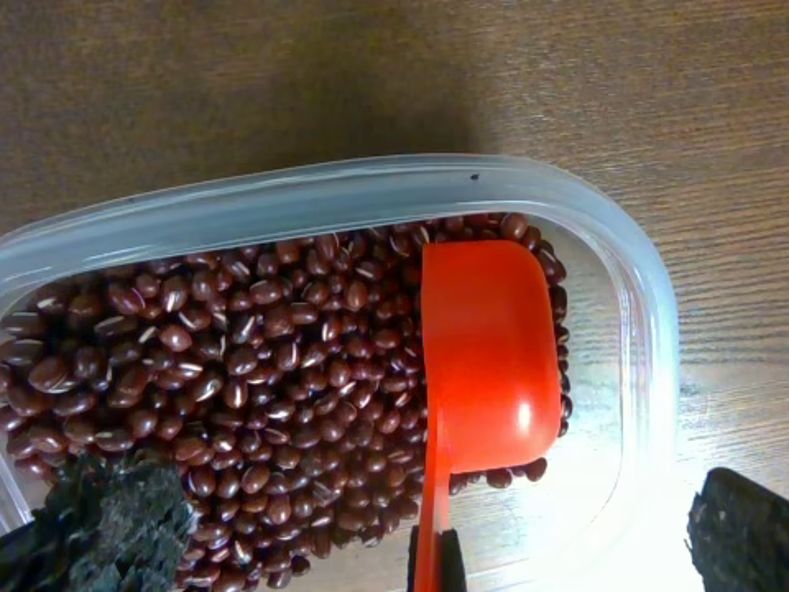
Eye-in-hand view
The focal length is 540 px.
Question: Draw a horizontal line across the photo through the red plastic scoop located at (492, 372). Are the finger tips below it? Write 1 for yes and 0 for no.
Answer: 1

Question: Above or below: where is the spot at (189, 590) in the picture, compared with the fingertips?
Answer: below

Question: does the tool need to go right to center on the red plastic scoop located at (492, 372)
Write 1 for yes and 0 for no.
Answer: 1

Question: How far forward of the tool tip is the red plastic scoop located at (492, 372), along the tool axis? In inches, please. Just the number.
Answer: 1.2

